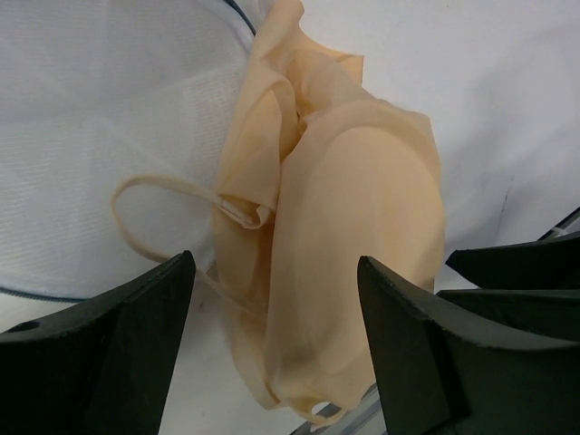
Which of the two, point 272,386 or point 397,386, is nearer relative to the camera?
point 397,386

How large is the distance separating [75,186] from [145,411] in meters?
0.104

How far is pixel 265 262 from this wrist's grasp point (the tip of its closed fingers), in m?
0.020

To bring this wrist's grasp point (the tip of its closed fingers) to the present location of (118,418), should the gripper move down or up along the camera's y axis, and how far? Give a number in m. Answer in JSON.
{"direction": "down", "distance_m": 0.031}

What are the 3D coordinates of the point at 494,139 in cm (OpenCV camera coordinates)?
(19.4, -7.6, 33.1)

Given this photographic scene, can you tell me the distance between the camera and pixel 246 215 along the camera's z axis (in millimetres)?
158

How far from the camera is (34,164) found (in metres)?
0.149

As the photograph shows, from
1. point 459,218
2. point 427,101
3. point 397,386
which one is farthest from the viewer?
point 459,218

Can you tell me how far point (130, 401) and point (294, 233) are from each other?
8.9cm

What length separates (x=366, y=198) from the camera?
183 mm

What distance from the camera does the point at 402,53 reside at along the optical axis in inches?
10.22

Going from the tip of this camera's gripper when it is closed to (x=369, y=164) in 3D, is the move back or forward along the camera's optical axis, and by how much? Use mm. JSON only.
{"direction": "forward", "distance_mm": 34}

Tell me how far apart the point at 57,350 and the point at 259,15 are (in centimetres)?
19.5

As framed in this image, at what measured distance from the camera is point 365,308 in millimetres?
137

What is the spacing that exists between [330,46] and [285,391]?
0.660 ft

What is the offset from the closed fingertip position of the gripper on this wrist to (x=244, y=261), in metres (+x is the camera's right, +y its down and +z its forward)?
(-0.014, 0.001, 0.014)

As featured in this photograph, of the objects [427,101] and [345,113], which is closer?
[345,113]

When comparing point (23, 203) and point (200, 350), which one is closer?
point (23, 203)

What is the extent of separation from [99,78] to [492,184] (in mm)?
332

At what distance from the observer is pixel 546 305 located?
0.539 feet

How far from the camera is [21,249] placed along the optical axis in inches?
5.86

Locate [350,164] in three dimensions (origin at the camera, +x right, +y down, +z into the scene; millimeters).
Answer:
(30, -27, 175)

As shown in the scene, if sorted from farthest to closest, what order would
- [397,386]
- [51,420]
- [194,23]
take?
1. [194,23]
2. [397,386]
3. [51,420]

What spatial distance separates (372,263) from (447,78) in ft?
0.743

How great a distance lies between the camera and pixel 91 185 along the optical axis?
0.160 m

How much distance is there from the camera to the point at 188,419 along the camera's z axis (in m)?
0.194

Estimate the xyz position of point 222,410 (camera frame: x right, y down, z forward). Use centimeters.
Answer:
(-3.8, 11.0, 20.4)
